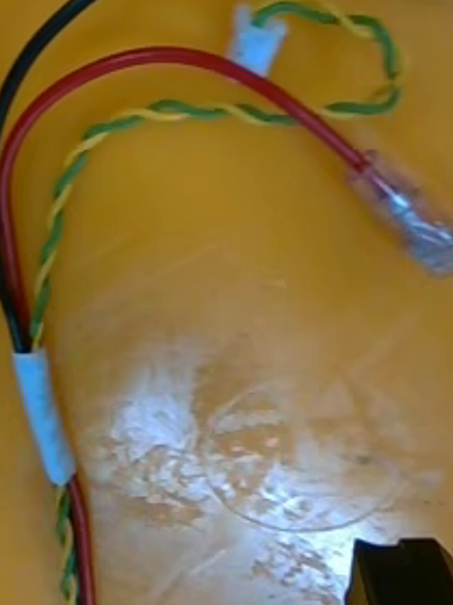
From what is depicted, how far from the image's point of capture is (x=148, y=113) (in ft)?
0.349

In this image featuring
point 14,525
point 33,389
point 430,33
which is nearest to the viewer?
point 430,33

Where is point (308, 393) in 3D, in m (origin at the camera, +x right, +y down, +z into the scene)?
(0.012, 0.013, 0.132)

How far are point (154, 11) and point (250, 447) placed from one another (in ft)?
0.228

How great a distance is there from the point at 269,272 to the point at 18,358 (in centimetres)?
3.8

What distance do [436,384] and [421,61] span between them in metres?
0.050

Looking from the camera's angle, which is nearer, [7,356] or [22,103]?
[22,103]

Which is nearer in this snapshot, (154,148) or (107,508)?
(154,148)

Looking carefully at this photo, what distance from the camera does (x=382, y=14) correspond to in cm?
10.1

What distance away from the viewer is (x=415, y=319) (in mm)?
126

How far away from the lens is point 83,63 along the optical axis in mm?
103

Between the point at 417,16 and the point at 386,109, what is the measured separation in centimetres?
1.2

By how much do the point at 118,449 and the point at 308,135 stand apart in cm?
5.9

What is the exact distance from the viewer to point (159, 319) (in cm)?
12.4

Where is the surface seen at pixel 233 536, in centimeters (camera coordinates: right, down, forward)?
(0.1, 3.7, 14.8)

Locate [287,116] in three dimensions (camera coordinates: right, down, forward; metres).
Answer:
(0.008, -0.023, 0.105)

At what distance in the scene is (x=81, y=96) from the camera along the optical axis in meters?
0.105

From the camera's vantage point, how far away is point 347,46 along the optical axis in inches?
4.05

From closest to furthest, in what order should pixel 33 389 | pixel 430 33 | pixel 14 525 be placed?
pixel 430 33 → pixel 33 389 → pixel 14 525

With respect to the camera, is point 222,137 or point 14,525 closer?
point 222,137

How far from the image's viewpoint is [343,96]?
10.6 cm

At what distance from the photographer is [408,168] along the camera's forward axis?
0.368 feet
